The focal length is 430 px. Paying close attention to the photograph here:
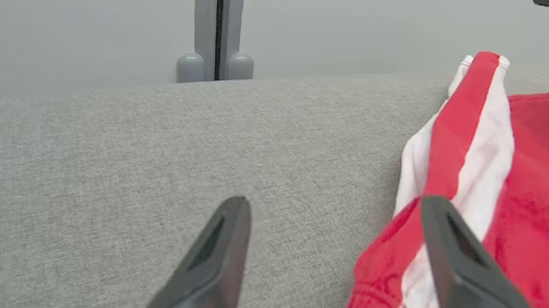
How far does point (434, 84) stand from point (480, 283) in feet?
1.150

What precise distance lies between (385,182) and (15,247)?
17.7 cm

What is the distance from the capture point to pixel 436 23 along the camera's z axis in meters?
0.764

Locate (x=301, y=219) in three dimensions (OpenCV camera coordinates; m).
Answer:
(0.014, 0.032, 0.213)

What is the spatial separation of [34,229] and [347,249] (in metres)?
0.133

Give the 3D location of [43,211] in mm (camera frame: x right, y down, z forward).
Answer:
(-99, 26, 205)

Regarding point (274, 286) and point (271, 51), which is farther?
point (271, 51)

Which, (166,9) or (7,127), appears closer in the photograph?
(7,127)

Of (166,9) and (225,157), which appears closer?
(225,157)

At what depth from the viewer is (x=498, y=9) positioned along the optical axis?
788 mm

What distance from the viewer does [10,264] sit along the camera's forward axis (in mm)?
179

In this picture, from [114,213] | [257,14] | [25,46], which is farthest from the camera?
[257,14]

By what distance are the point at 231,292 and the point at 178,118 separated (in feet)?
0.697

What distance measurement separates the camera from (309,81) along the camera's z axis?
1.189ft

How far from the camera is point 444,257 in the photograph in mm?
80

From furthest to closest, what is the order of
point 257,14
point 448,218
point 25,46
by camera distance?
point 257,14 → point 25,46 → point 448,218

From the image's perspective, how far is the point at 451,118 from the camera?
264 millimetres

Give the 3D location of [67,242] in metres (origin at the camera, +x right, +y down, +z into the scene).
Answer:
(-0.083, 0.037, 0.190)

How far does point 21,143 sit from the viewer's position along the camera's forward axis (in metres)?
0.248

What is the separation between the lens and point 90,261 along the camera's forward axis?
18.3 centimetres

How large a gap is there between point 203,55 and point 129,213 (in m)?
0.488

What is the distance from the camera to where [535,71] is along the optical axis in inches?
19.07

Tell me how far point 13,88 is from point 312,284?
55.4cm
